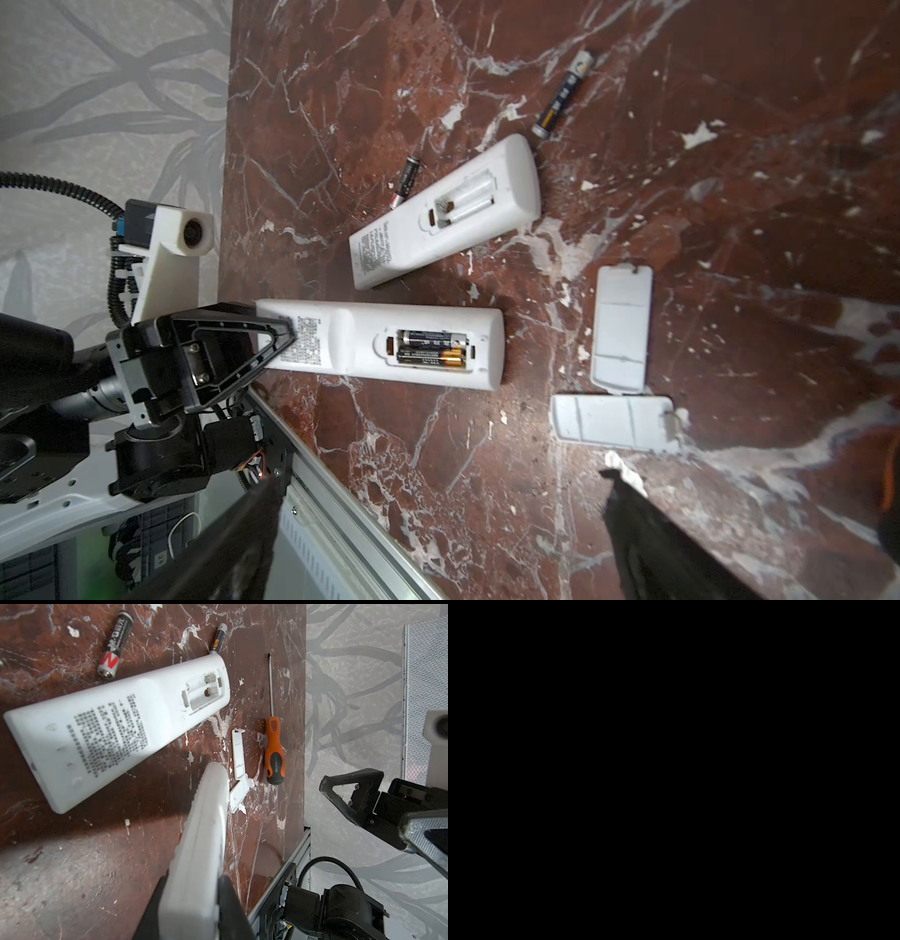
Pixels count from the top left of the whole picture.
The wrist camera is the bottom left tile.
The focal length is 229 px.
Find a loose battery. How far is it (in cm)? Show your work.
Position in the image: (115, 648)
Edge pixels: (103, 677), (128, 613)
Size in pixels = sqrt((128 - 103)^2 + (677 - 613)^2) = 69 px
Actual size: about 4.3 cm
Depth = focal length * actual size / size in pixels = 229 * 4.3 / 69 = 14.3 cm
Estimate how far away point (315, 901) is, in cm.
39.4
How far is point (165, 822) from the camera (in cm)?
18.8
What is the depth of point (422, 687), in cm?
52.2
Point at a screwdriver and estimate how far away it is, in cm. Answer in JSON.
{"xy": [273, 753], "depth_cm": 35.8}
